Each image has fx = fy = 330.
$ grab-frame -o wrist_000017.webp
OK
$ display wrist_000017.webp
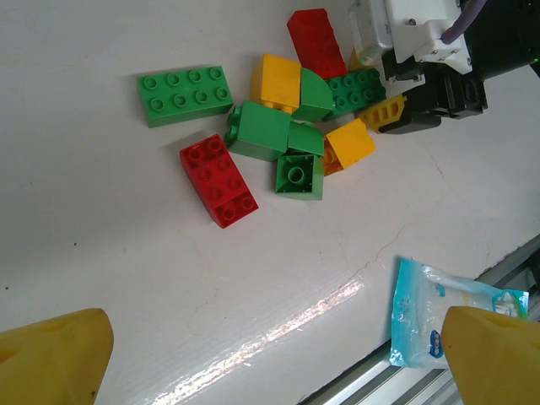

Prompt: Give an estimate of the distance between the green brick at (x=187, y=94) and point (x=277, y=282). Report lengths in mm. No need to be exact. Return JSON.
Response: {"value_mm": 158}

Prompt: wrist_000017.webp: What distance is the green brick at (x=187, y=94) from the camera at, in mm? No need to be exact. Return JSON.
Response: {"value_mm": 238}

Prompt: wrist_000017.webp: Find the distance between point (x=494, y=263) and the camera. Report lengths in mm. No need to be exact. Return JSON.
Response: {"value_mm": 360}

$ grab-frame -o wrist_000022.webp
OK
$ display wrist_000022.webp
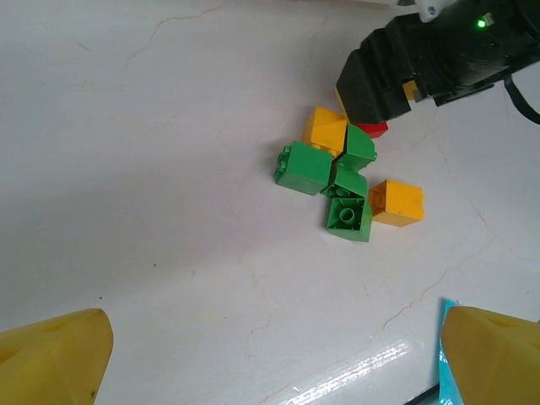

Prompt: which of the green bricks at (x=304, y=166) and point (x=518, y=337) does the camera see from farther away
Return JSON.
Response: {"value": "green bricks at (x=304, y=166)"}

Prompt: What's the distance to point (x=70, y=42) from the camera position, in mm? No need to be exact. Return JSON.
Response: {"value_mm": 293}

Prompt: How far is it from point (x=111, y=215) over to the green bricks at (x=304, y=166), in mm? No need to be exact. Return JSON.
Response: {"value_mm": 162}

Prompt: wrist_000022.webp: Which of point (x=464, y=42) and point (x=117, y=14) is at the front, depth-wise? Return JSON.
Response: {"value": "point (x=464, y=42)"}

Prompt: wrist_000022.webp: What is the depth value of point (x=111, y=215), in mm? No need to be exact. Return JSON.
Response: {"value_mm": 263}

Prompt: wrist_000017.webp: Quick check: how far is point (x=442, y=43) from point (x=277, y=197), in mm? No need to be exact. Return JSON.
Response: {"value_mm": 155}

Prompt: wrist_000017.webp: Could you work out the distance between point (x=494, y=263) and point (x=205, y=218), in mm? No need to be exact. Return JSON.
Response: {"value_mm": 318}

